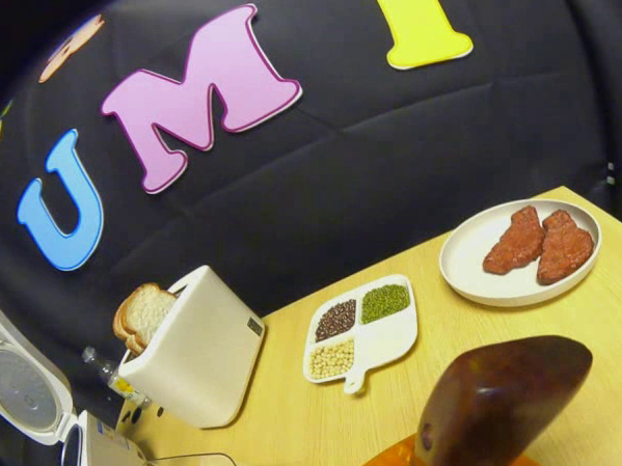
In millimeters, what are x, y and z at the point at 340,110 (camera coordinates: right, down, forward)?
(31, -243, 552)

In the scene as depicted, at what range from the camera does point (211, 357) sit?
41.5cm

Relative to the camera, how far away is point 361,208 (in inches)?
24.16

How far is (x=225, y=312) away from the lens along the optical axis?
48.7 cm

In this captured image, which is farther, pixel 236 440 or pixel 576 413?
pixel 236 440

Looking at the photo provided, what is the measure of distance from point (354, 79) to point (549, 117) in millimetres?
397

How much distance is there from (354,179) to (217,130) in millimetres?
282

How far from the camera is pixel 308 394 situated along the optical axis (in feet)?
1.144

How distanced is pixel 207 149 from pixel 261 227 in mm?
203

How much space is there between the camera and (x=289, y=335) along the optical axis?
48.6cm

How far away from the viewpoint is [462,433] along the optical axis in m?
0.052

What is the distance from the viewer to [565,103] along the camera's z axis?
496 millimetres

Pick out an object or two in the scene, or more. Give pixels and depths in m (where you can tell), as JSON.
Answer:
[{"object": "brown wooden spoon", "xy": [495, 407], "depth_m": 0.048}, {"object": "small bottle", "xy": [111, 376]}]

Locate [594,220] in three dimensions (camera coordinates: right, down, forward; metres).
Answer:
(0.298, -0.030, 0.265)

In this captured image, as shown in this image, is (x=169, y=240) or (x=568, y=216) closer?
(x=568, y=216)

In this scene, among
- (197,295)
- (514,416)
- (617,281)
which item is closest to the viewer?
(514,416)

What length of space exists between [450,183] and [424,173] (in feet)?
0.184

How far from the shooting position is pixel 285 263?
66.3 centimetres
